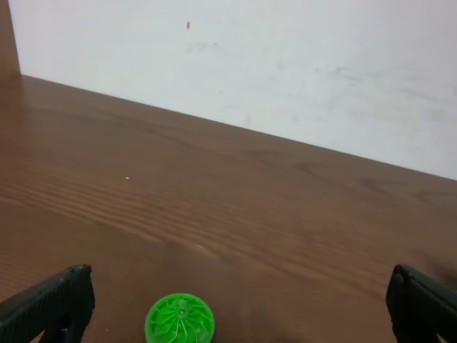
TCP to the green toy, side/vertical/depth components? 4.1 cm to the left, 12.7 cm down, 8.4 cm forward
